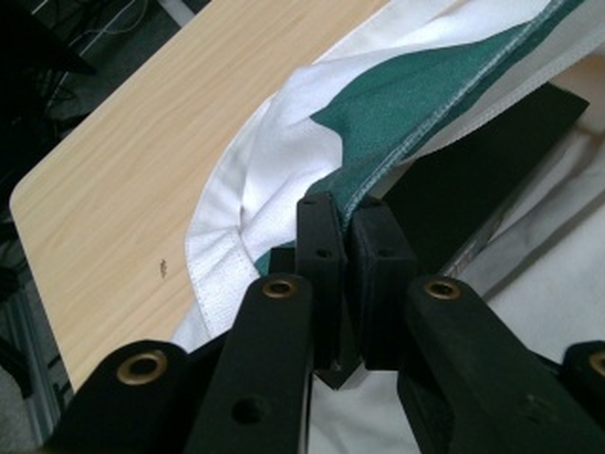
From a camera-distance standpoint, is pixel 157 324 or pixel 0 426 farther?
pixel 0 426

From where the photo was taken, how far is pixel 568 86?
23.9 centimetres

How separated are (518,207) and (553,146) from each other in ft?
0.175

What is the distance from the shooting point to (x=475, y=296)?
7.2cm

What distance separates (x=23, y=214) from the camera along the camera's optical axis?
414 millimetres

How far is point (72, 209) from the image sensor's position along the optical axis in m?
0.390

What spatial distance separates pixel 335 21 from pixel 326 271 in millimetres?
330

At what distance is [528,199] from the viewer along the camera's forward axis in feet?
0.778

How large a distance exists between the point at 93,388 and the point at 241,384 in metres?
0.021

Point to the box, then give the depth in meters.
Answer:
(479, 161), 0.202 meters

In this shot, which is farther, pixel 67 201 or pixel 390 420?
pixel 67 201

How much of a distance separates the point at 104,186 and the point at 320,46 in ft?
0.766

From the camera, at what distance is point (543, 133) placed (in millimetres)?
196

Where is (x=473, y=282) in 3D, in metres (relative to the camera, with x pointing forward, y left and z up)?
(0.229, -0.097, -0.031)

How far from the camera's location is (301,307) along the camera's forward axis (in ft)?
0.232

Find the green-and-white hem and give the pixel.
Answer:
[422,104]

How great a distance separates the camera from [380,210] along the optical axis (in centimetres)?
10.2

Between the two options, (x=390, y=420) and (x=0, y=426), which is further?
(x=0, y=426)

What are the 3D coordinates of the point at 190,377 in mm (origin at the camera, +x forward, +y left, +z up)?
(62, 17, -23)
